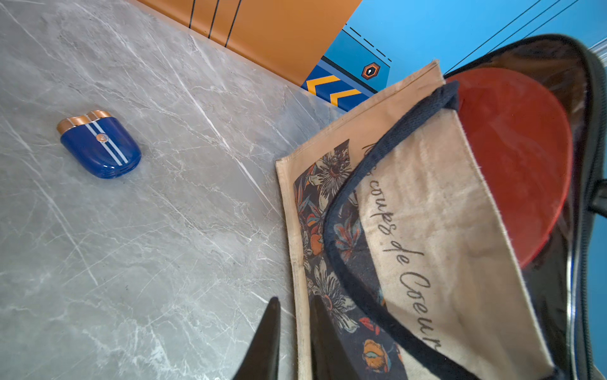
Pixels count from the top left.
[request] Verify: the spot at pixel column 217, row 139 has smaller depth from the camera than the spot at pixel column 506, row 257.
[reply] No
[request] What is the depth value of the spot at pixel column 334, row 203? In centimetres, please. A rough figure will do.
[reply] About 25 centimeters
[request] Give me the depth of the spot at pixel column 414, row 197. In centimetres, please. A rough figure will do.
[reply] About 20 centimeters
